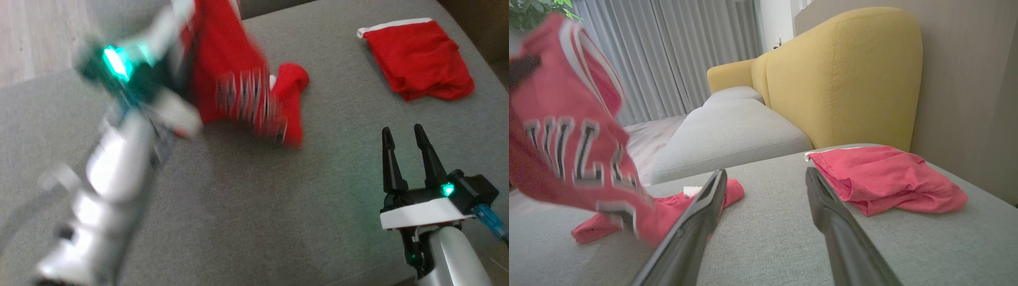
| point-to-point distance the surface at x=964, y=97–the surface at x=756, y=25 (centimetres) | 351 |
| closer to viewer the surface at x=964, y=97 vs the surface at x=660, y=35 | surface at x=964, y=97 |
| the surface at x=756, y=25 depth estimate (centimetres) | 325 |
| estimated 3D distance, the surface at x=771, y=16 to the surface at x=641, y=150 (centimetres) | 205 |
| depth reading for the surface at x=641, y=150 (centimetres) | 202 |
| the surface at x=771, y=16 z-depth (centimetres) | 220 |
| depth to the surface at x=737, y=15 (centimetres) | 316 |
